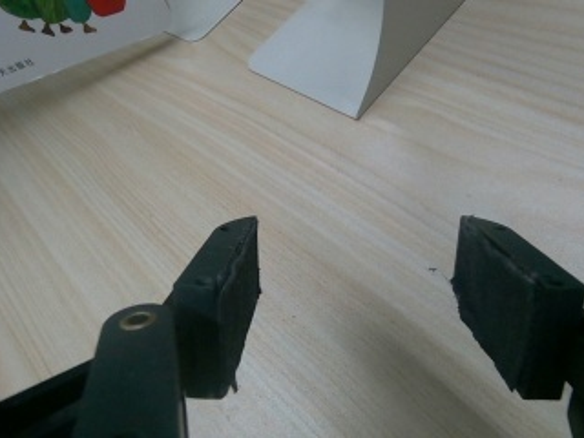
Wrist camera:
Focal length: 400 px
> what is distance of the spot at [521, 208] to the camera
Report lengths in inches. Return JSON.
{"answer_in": 5.5}
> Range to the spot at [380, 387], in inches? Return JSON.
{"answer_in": 5.1}
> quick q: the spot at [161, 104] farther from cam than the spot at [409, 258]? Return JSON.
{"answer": true}
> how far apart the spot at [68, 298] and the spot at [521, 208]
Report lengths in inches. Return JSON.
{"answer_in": 7.8}
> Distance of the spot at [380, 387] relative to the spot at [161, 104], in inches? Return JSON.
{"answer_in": 7.5}
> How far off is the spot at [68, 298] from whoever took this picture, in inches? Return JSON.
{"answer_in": 7.5}
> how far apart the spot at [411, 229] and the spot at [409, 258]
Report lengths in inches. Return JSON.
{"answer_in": 0.5}
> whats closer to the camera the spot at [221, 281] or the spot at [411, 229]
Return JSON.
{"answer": "spot at [221, 281]"}
